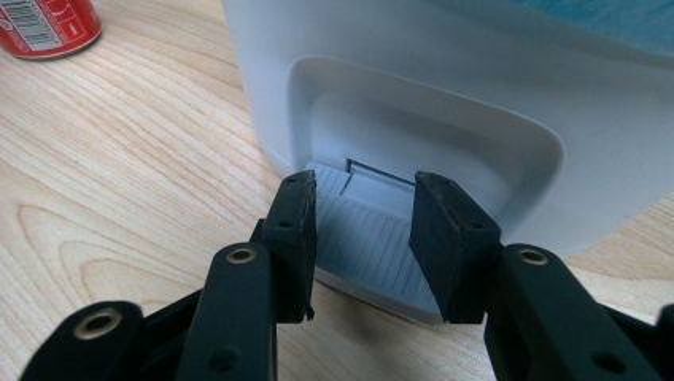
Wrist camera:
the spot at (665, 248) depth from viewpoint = 14.3 cm
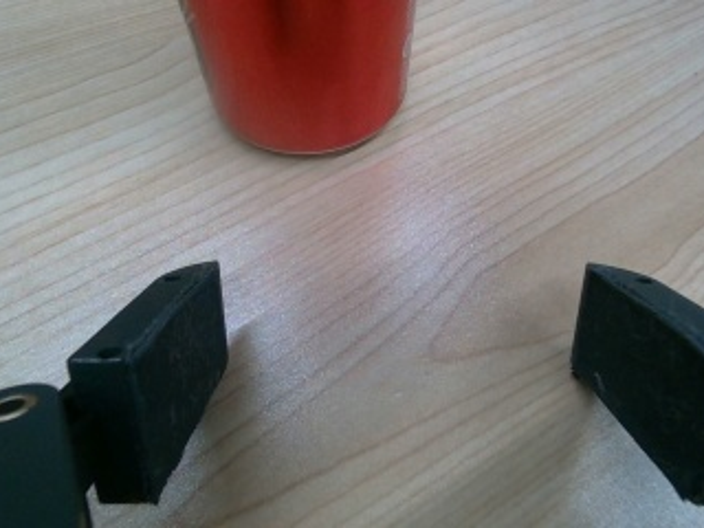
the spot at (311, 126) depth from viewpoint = 12.1 cm
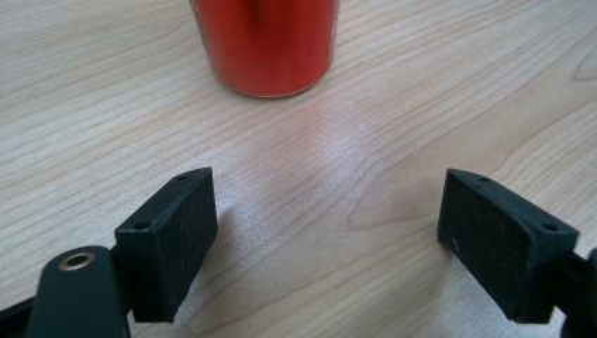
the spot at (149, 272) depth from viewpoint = 6.1 cm
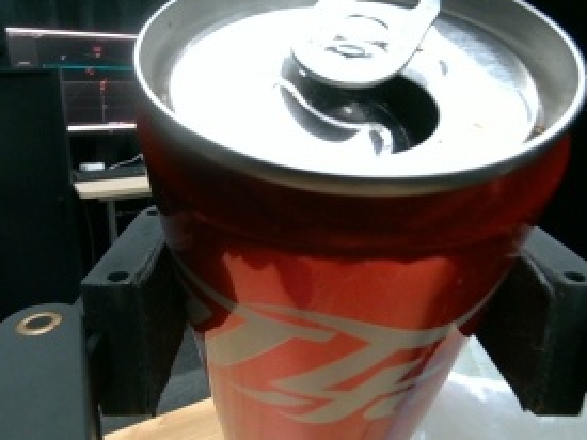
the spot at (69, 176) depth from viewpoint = 136.4 cm
